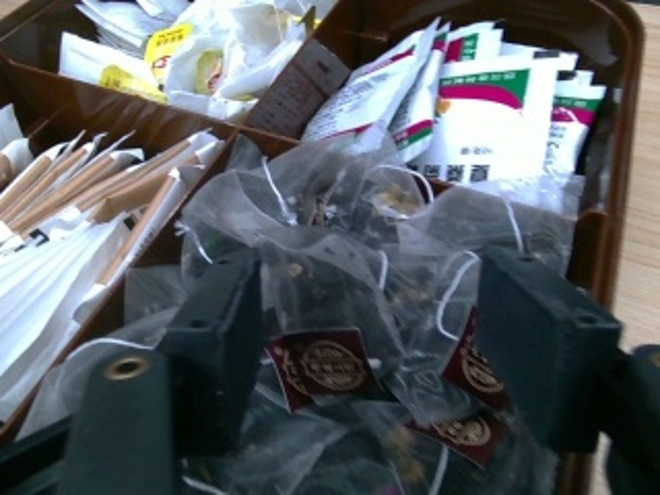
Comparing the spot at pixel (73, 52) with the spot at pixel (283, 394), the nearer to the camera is the spot at pixel (283, 394).
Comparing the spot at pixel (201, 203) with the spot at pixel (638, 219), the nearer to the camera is the spot at pixel (201, 203).
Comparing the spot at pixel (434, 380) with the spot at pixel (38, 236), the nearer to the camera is the spot at pixel (434, 380).
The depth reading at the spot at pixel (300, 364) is 4.6 in.
